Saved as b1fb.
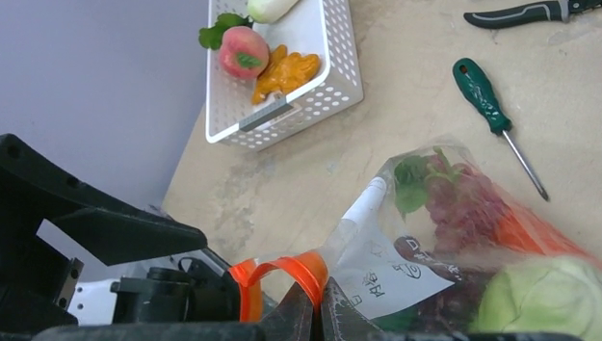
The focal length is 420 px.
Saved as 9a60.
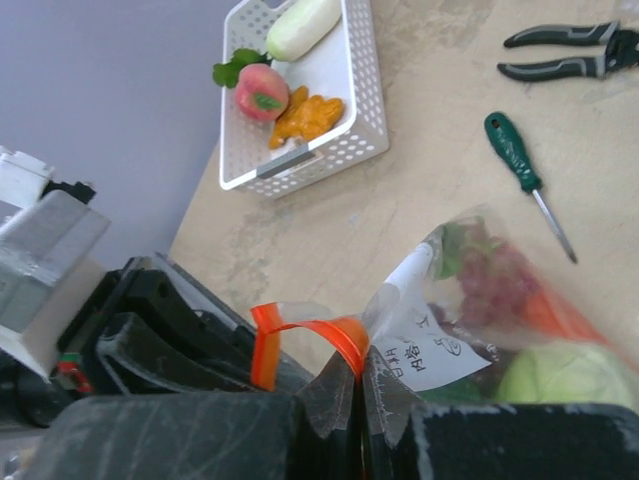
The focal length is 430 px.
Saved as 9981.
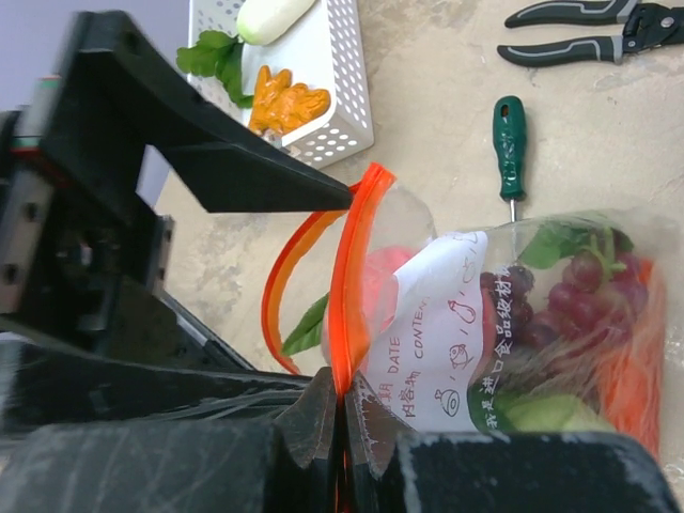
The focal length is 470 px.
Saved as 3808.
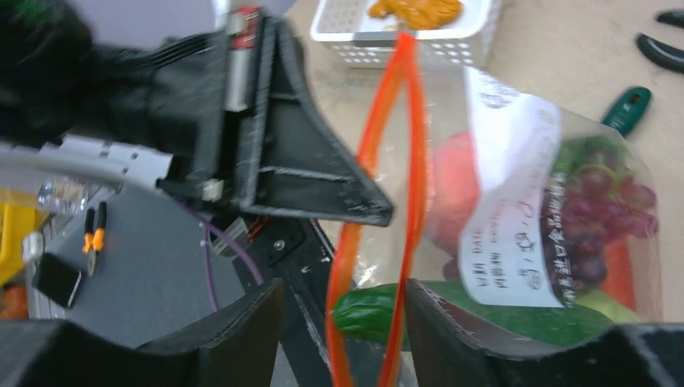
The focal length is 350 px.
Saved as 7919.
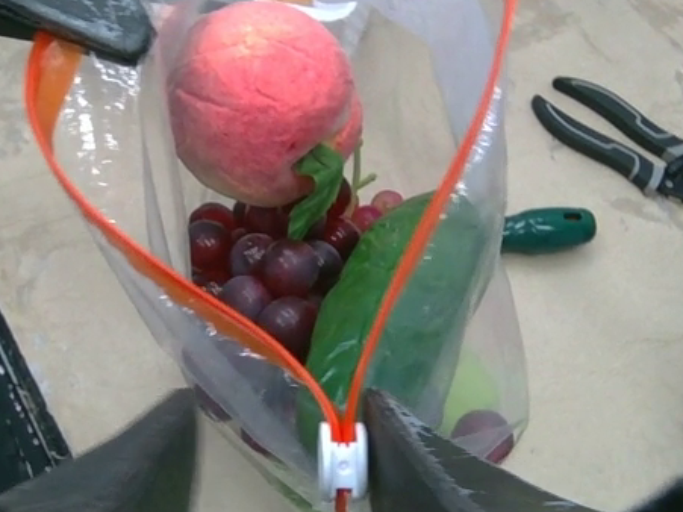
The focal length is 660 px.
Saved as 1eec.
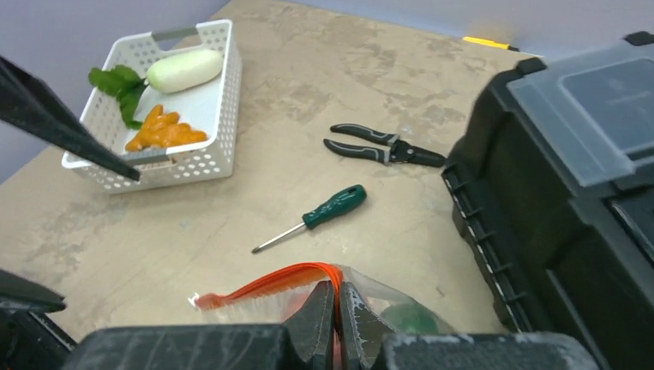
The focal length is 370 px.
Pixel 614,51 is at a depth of 11.2 inches.
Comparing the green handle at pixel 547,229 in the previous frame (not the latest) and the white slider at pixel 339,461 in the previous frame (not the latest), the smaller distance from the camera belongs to the white slider.
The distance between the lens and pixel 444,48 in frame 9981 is 18.0 inches.
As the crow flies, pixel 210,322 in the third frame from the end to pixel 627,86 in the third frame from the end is 16.6 inches.
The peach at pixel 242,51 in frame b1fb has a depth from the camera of 22.9 inches.
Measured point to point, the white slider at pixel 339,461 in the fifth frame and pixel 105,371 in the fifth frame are 11.2 inches apart.
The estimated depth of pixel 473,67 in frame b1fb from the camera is 15.8 inches.
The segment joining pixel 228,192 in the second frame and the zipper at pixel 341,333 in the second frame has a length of 23.3 inches.
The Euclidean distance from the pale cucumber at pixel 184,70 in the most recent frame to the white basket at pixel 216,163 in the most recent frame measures 9.1 inches.
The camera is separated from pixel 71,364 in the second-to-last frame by 14.9 inches.
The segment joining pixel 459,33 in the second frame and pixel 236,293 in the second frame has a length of 17.2 inches.
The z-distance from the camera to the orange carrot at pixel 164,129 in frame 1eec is 23.4 inches.
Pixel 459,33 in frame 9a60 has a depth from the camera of 18.9 inches.
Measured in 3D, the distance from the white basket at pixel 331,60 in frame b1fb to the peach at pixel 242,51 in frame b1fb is 6.7 inches.
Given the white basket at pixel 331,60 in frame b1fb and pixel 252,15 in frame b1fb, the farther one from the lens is pixel 252,15 in frame b1fb.
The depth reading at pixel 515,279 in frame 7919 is 16.4 inches.
